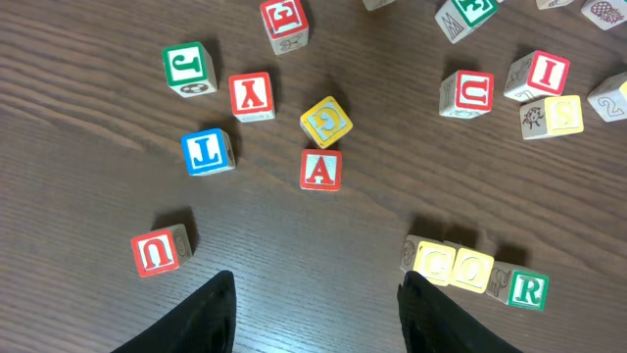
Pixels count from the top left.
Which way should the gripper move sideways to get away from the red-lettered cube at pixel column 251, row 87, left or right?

right

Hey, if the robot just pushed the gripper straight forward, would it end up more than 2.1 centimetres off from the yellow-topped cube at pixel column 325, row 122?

no

